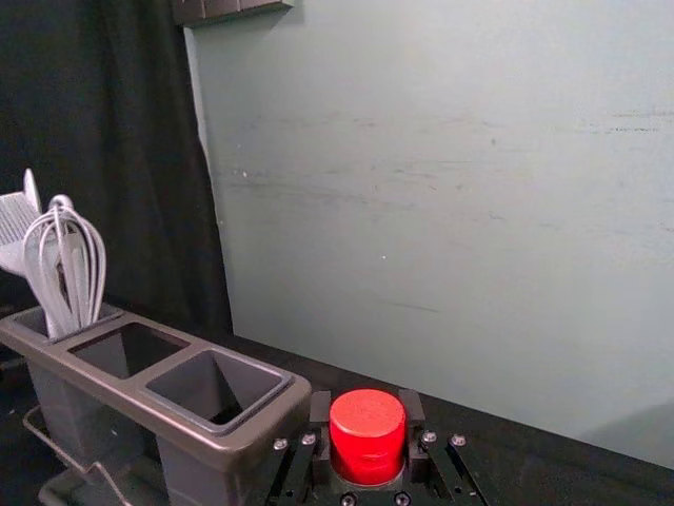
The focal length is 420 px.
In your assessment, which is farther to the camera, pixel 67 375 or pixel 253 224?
pixel 253 224

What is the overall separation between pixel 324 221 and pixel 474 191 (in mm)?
291

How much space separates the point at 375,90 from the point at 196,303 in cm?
61.9

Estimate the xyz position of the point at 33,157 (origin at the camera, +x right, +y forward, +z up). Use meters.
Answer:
(-0.538, 0.729, 0.171)

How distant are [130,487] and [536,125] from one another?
639 millimetres

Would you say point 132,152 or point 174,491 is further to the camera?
point 132,152

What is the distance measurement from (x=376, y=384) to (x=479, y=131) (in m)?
0.407

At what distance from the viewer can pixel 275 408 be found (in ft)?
0.639

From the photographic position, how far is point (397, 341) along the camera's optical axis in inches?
32.02

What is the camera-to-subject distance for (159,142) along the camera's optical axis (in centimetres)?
85.1

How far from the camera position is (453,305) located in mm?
733

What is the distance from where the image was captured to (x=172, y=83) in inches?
32.69

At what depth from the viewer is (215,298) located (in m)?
0.968

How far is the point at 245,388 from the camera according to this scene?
23.4 cm

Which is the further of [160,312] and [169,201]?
[169,201]

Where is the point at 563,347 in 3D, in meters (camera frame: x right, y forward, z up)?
(0.364, 0.659, -0.150)

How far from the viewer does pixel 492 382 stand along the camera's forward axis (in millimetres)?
739

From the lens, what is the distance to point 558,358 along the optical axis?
26.31 inches

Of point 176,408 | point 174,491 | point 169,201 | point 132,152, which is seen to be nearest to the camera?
point 176,408

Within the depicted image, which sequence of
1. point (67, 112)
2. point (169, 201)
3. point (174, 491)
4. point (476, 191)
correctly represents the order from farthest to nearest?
point (169, 201), point (67, 112), point (476, 191), point (174, 491)

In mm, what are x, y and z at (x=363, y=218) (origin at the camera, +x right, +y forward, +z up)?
(51, 771, 65)

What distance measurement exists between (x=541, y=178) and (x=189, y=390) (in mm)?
566

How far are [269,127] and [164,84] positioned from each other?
0.229 metres
